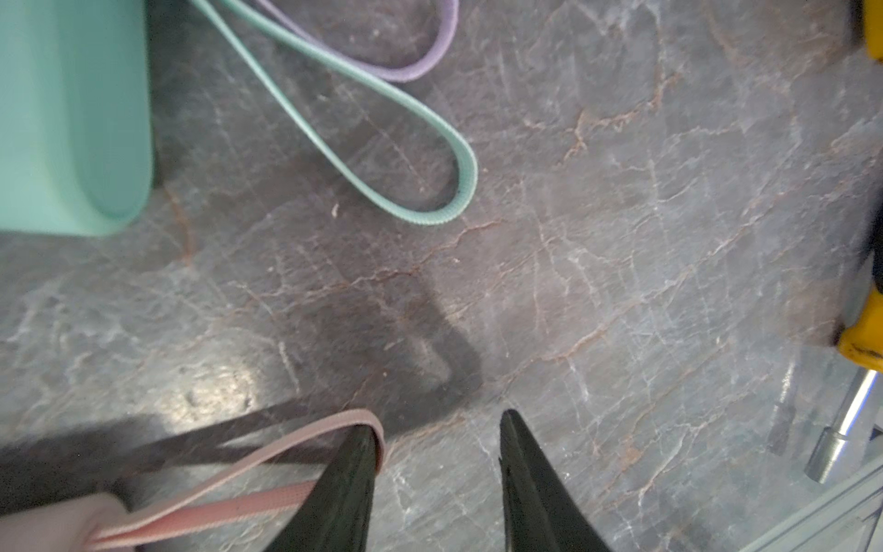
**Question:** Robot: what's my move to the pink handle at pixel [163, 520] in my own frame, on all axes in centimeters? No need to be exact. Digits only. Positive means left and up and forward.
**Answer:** (+7, -1, -2)

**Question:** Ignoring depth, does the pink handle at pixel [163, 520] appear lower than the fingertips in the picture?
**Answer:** yes

